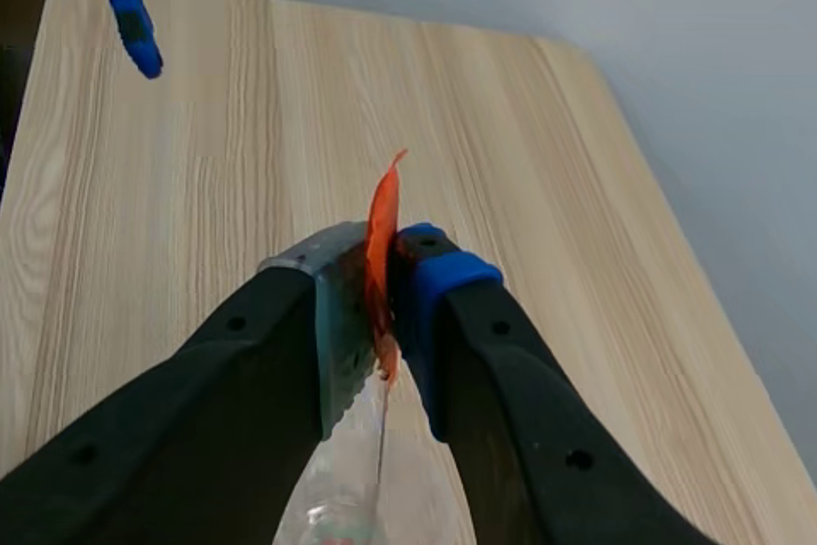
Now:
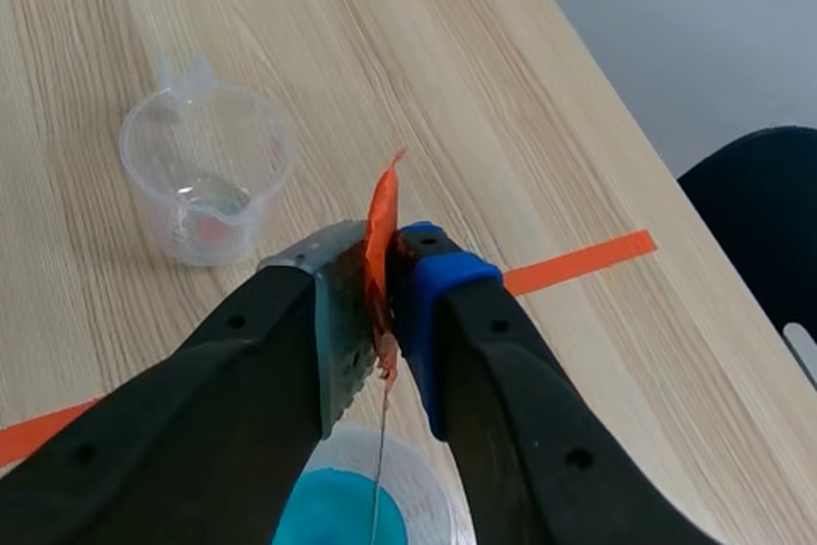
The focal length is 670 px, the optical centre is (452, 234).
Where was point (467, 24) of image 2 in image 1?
[628, 323]
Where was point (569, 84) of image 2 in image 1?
[732, 408]
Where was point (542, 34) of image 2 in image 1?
[705, 342]
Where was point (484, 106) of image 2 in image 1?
[640, 428]
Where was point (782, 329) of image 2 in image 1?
out of view
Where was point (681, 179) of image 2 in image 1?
out of view
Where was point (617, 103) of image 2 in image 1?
[783, 437]
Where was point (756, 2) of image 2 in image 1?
out of view
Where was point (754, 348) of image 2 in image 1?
out of view
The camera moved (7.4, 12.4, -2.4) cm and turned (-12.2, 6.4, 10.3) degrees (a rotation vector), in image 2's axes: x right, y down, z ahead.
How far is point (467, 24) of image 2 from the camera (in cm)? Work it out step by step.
In image 1: (628, 323)
Lens distortion: small
Corrected for the turn = (628, 323) rotated by (12.2, -6.4, -10.3) degrees = (550, 154)
Disparity in y = 154 - 24 = 130 px
Pixels from centre = 154 - 234 = -80 px
Depth = (focal length * move down - pixels from centre * move ahead) / disparity = (670 * 12.4 - (-80) * (-2.4)) / 130 = (8308 - 192) / 130 = 8116 / 130 = 62.4 cm
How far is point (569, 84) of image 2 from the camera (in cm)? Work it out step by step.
In image 1: (732, 408)
Lens distortion: small
Corrected for the turn = (732, 408) rotated by (12.2, -6.4, -10.3) degrees = (655, 216)
Disparity in y = 216 - 84 = 132 px
Pixels from centre = 216 - 234 = -18 px
Depth = (focal length * move down - pixels from centre * move ahead) / disparity = (670 * 12.4 - (-18) * (-2.4)) / 132 = (8308 - 43.2) / 132 = 8264.8 / 132 = 62.6 cm
